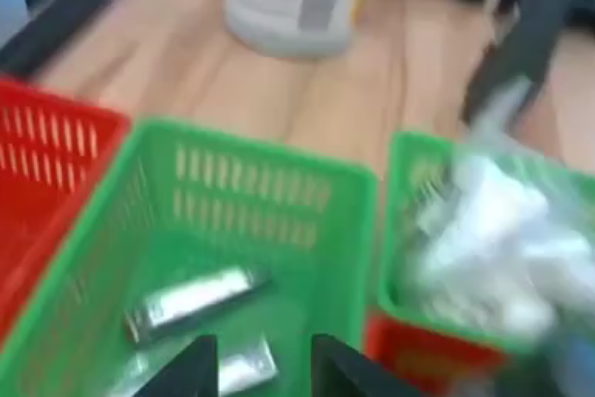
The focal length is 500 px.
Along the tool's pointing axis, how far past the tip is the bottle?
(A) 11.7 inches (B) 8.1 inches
A
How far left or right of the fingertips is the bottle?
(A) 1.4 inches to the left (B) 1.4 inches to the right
B
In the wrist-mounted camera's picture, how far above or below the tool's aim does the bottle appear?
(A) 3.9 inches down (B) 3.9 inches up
B
